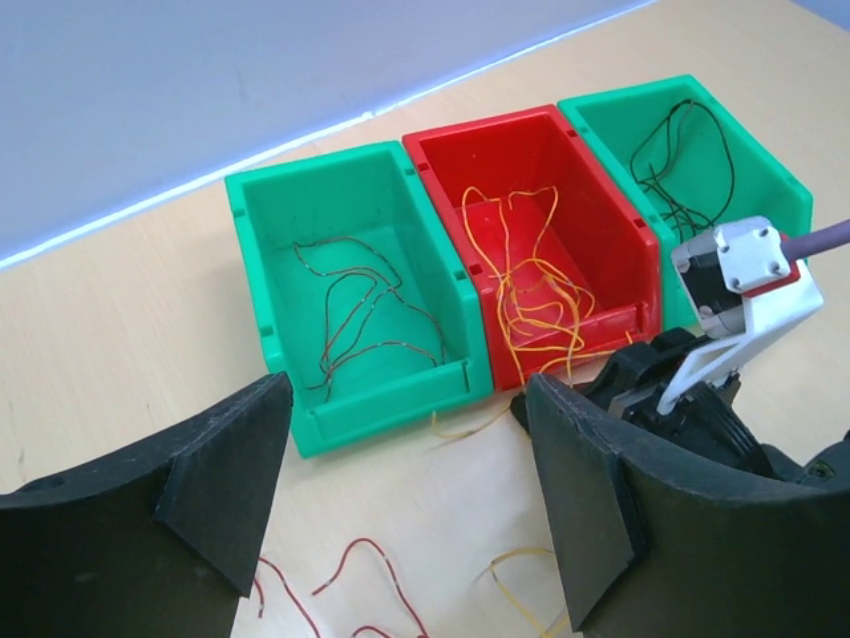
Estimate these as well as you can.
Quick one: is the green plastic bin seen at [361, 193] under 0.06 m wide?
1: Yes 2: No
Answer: 2
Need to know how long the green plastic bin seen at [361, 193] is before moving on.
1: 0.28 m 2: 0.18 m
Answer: 2
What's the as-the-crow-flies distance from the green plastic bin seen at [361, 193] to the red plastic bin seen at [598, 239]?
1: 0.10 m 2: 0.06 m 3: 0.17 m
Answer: 3
